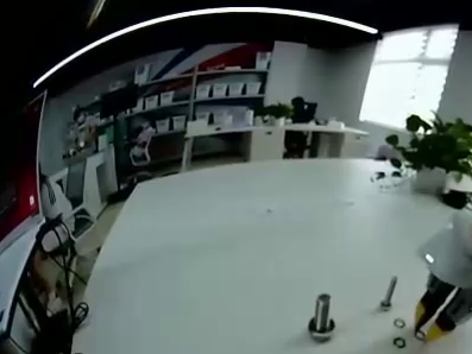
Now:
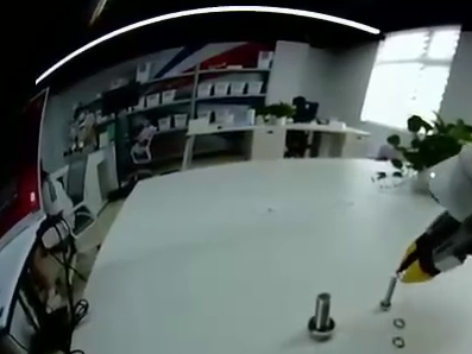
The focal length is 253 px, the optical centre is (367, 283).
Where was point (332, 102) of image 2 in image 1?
[330, 102]
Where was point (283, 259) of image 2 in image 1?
[283, 260]
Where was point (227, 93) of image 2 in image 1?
[226, 94]
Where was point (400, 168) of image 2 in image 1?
[399, 167]
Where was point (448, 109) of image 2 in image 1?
[447, 108]
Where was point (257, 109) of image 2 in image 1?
[255, 110]
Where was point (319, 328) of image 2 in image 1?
[319, 329]
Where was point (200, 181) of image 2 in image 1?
[199, 182]
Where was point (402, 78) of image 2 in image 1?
[400, 78]
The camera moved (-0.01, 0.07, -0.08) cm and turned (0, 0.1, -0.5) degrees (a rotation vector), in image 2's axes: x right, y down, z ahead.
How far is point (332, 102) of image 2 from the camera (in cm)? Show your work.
Match in image 1: (330, 102)
Lens distortion: too large to triangulate
Depth by eye ≈ 426.9 cm
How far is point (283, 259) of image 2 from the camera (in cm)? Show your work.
Match in image 1: (283, 260)
Lens distortion: small
Corrected for the turn = (283, 260) rotated by (0, -0.1, 0.5) degrees = (283, 259)
Disparity in x = 283 - 283 = 0 px, too small to triangulate
Depth by eye ≈ 45.8 cm
